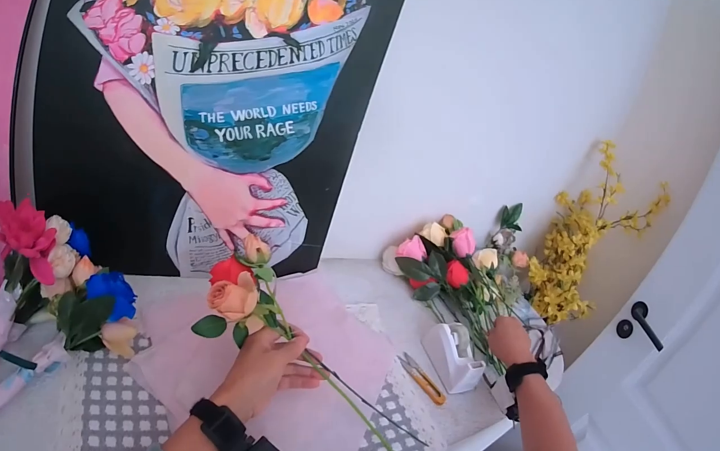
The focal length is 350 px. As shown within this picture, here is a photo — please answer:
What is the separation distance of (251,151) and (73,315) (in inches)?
11.82

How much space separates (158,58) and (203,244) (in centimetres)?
26.8

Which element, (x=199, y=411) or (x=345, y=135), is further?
(x=345, y=135)

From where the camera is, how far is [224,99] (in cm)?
38.6

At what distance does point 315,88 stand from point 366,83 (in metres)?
0.072

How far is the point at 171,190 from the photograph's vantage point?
413mm

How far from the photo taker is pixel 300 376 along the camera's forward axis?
357 millimetres

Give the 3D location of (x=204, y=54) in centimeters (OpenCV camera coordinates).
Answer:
(-18.2, -20.6, 34.5)

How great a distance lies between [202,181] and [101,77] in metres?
0.202

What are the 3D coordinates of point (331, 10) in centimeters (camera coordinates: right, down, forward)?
(-3.5, -27.6, 38.1)

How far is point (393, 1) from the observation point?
40.4cm

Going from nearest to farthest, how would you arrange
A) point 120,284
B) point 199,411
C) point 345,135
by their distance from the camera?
point 199,411
point 120,284
point 345,135

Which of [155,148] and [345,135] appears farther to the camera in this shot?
[345,135]

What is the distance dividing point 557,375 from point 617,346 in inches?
11.59

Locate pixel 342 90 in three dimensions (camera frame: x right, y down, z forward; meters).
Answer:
(-0.024, -0.182, 0.443)

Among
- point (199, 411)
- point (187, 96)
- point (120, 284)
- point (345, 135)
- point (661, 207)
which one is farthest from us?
point (661, 207)

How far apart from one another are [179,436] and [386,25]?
0.531 m

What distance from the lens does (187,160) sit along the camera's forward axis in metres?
0.400

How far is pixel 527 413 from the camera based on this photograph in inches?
13.99

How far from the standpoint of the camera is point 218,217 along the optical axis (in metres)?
0.458

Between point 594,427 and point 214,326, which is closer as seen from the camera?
point 214,326

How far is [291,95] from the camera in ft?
1.376

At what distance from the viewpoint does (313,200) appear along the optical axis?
0.510 meters
